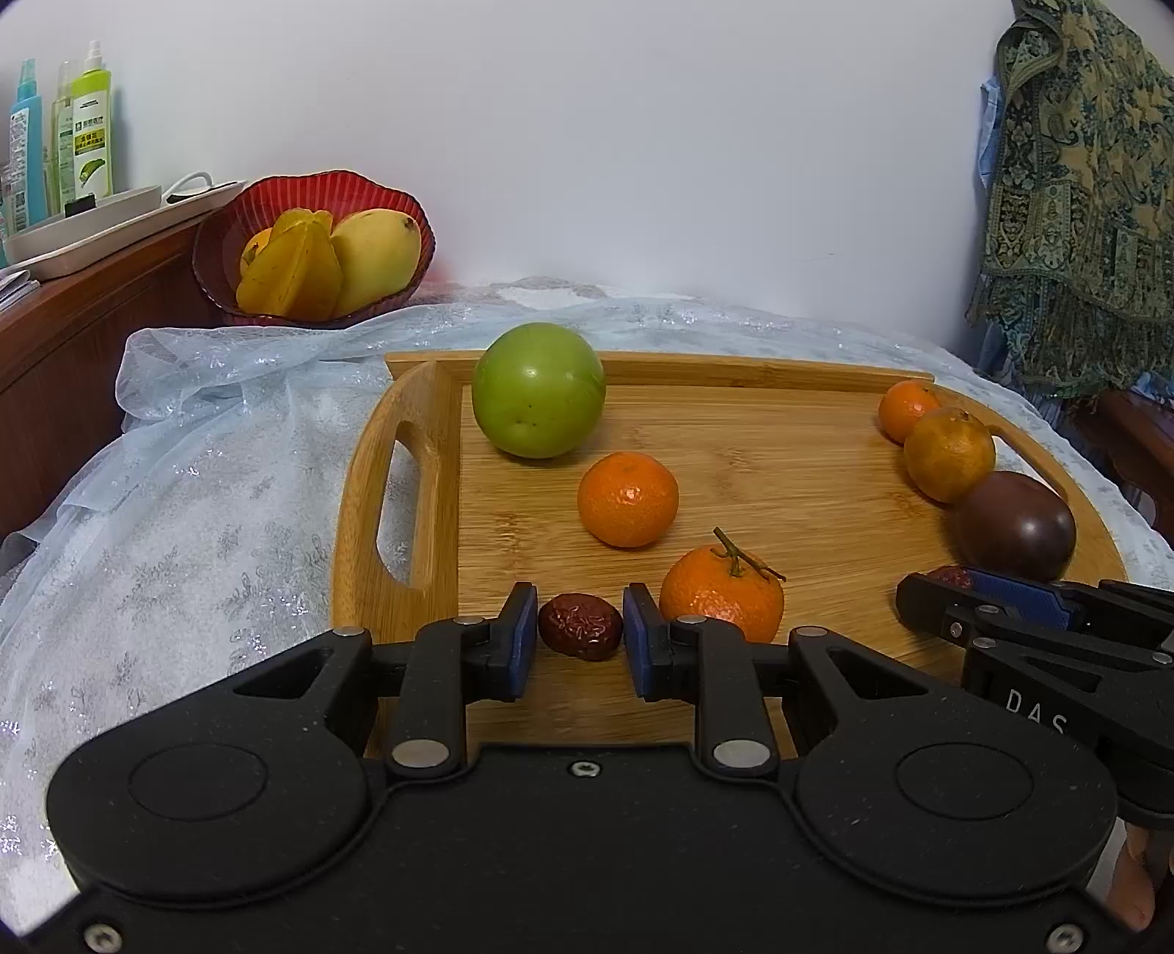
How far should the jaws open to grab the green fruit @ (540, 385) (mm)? 56 millimetres
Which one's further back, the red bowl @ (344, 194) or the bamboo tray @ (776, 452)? the red bowl
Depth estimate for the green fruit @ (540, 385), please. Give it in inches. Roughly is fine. 9 inches
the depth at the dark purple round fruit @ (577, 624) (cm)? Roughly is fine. 16 centimetres
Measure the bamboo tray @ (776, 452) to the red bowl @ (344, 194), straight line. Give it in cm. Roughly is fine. 46 centimetres
